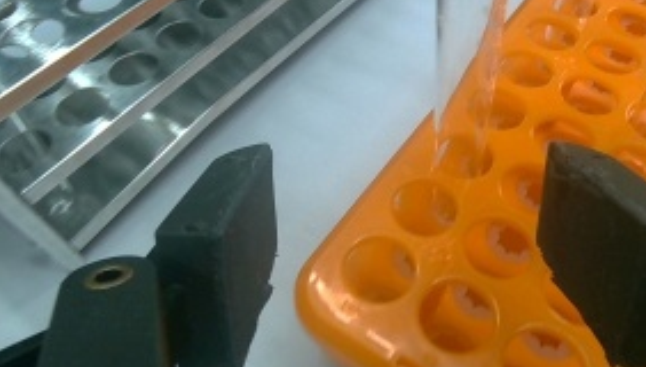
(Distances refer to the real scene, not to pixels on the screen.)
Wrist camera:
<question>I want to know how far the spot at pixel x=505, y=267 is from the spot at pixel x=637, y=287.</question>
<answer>The distance separating the spot at pixel x=505, y=267 and the spot at pixel x=637, y=287 is roughly 2.3 in.</answer>
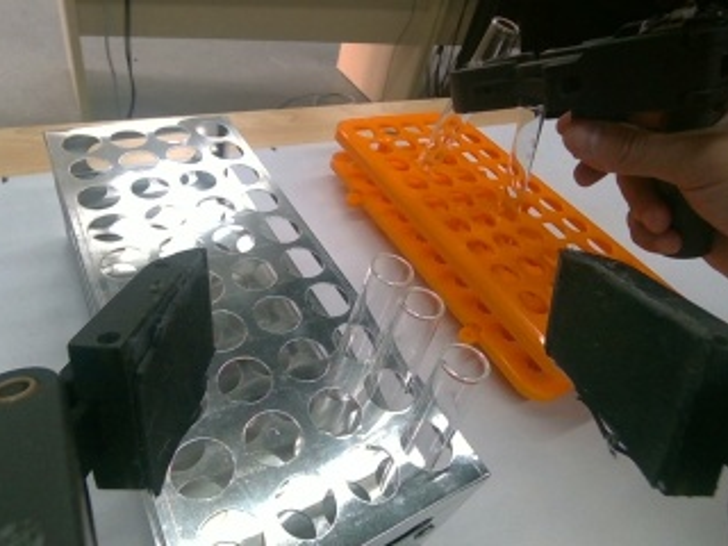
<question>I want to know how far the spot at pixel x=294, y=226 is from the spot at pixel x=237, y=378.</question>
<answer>The distance separating the spot at pixel x=294, y=226 and the spot at pixel x=237, y=378 is roughly 3.5 in.</answer>
